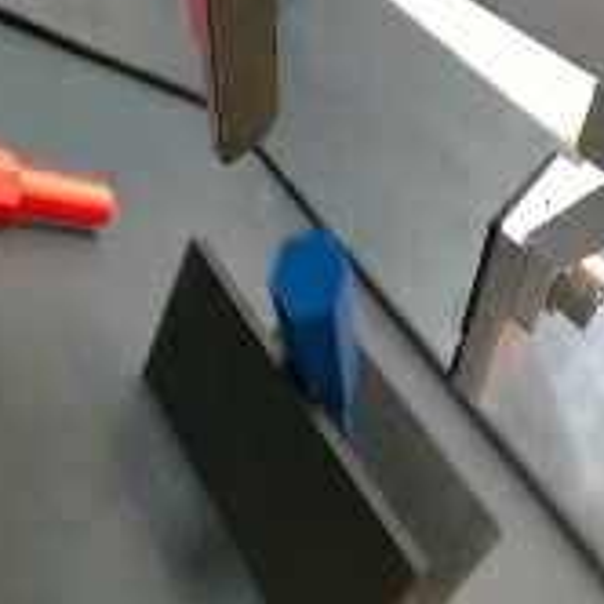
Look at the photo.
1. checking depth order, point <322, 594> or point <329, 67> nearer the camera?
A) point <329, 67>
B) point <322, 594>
B
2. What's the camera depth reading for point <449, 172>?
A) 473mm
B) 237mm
A
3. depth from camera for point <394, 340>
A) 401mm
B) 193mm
A
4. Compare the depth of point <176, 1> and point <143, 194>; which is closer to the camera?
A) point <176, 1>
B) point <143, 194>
B
